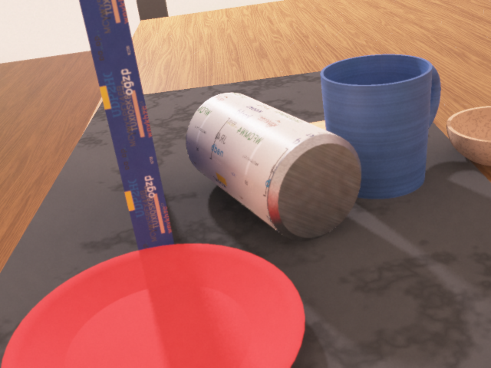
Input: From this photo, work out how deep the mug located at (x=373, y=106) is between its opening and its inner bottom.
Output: 7.6 centimeters.
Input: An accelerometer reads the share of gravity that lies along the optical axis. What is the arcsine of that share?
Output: 26°.
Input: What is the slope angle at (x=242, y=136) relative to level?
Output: 38°.
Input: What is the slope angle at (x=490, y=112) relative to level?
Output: 84°.
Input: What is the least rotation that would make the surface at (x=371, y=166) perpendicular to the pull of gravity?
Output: 87°.
